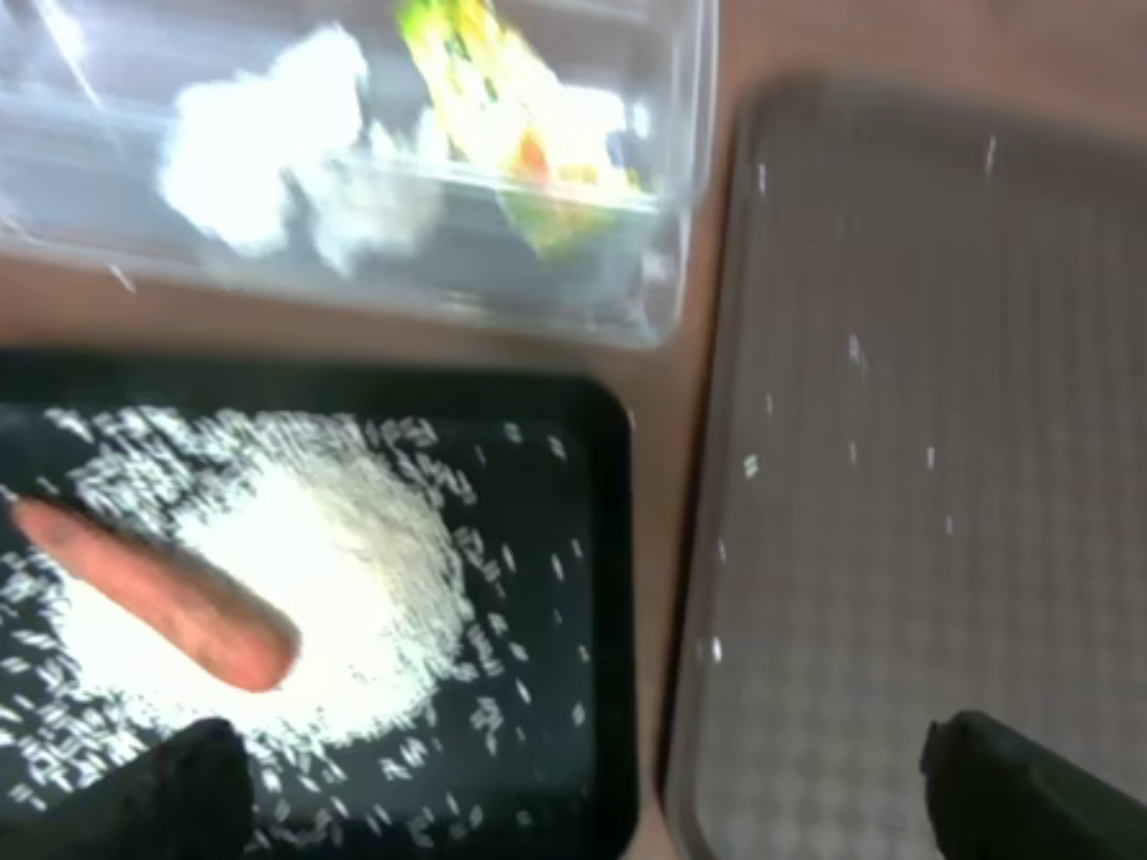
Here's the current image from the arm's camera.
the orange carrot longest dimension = 5 inches
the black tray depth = 14 inches
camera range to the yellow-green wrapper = 14 inches
